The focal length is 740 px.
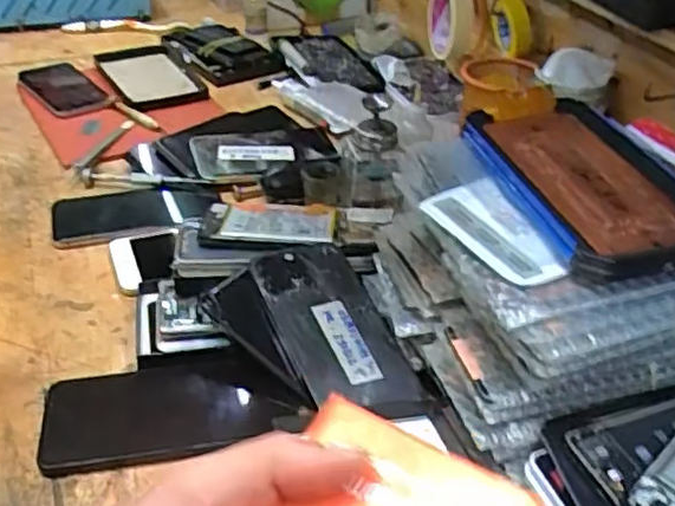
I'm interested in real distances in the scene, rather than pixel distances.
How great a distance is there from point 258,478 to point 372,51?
0.83 metres

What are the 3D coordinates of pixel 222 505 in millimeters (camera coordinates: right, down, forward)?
(-38, 83, 245)

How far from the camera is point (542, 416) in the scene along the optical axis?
41.6cm

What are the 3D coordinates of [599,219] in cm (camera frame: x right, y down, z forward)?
(14.4, -1.9, 40.7)

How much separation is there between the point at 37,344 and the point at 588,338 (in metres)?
0.39

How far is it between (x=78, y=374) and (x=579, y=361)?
0.34 meters

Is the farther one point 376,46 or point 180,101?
point 376,46

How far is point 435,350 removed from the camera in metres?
0.48

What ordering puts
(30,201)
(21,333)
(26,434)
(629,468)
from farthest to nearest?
1. (30,201)
2. (21,333)
3. (26,434)
4. (629,468)

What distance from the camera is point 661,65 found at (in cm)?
60.1

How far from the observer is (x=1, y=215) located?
67.8 cm

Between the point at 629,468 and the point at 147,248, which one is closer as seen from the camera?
the point at 629,468

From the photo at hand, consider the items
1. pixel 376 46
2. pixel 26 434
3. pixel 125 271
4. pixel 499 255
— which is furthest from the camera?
pixel 376 46

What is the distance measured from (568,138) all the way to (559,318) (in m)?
0.15

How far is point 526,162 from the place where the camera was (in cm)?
46.0

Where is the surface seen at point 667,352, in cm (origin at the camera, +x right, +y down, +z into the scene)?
(18.8, 5.7, 42.2)

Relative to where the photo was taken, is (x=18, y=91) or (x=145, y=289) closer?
(x=145, y=289)

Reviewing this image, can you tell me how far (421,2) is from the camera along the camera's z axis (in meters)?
0.97

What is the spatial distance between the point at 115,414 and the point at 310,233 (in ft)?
0.67

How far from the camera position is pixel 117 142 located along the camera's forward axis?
2.576 feet

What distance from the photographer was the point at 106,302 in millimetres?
586

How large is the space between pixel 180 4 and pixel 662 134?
0.88 meters

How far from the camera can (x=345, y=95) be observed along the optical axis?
0.85 metres
